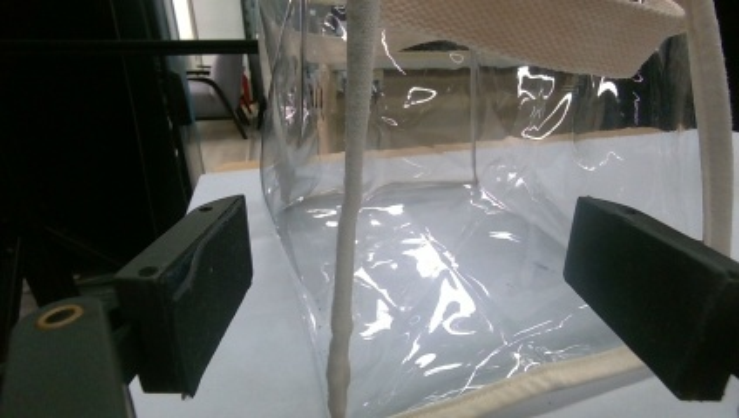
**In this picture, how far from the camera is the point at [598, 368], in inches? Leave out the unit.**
7.0

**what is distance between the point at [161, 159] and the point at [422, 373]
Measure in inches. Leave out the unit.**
43.5

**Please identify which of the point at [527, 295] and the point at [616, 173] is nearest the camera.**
point at [527, 295]

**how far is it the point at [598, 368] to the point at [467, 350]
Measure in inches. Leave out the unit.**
2.4

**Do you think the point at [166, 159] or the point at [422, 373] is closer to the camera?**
point at [422, 373]

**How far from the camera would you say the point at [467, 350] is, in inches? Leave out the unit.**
8.1

